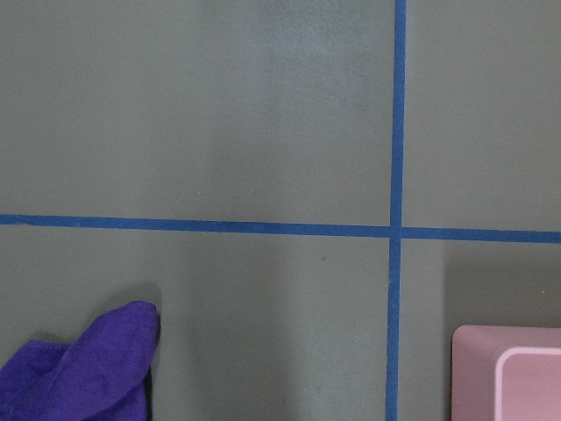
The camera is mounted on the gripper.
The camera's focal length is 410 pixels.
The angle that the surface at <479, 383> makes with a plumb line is 5°.
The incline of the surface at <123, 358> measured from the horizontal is 44°.
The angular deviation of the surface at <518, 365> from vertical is 90°.
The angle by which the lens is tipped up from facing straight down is 5°.
